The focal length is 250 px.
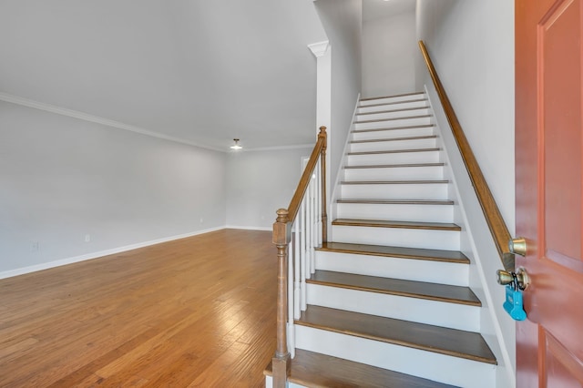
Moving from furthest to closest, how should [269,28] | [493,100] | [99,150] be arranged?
[99,150]
[269,28]
[493,100]

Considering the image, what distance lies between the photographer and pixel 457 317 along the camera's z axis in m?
1.45

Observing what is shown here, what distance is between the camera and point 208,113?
14.0ft

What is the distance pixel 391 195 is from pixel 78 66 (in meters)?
3.42

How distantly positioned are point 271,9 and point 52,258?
15.4 ft

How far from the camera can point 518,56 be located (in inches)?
28.3

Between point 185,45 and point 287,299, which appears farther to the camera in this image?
point 185,45

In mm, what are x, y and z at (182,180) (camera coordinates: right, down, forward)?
(-2712, -329, 6340)

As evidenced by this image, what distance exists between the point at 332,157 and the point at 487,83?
1.25 m

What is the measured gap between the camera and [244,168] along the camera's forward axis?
7.68 metres

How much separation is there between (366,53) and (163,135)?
16.2ft

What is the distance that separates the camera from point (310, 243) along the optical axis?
1877mm

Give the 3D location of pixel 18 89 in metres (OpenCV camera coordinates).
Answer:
(-3.46, -1.32, 3.22)

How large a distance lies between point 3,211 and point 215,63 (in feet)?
11.7

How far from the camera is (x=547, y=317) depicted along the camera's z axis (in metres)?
0.58

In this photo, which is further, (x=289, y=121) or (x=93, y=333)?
(x=289, y=121)

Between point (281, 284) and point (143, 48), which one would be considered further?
point (143, 48)

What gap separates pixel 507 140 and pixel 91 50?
3.22 meters

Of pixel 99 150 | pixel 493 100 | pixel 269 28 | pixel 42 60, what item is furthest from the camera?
pixel 99 150

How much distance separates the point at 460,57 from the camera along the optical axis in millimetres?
1893

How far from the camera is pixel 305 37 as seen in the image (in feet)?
7.26

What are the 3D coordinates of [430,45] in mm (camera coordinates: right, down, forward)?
(1688, -1799, 3092)

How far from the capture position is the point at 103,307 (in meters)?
2.59
